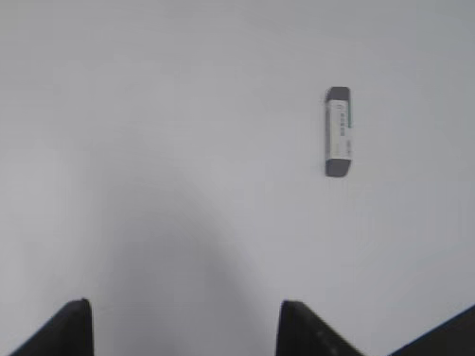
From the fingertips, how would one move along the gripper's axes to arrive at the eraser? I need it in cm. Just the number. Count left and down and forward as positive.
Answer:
-11.3, -1.2, 23.4
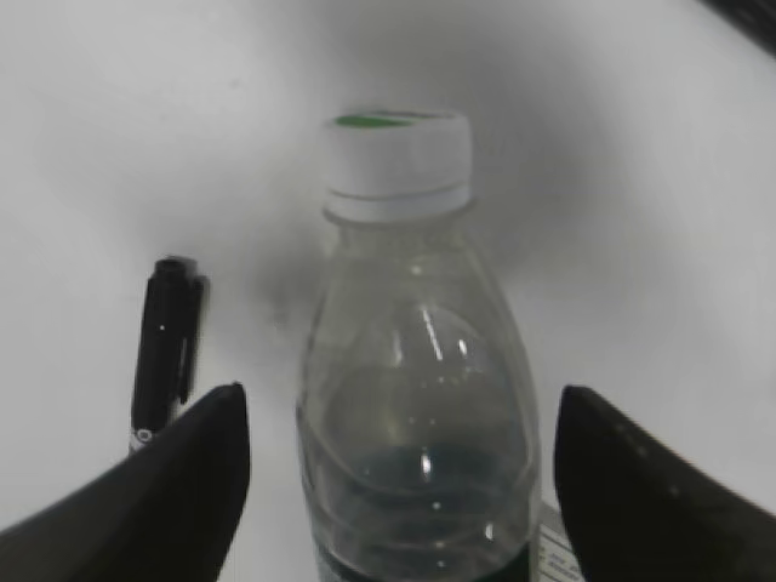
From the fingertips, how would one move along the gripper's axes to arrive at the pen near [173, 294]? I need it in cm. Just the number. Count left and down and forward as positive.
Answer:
5.8, -1.5, 4.2
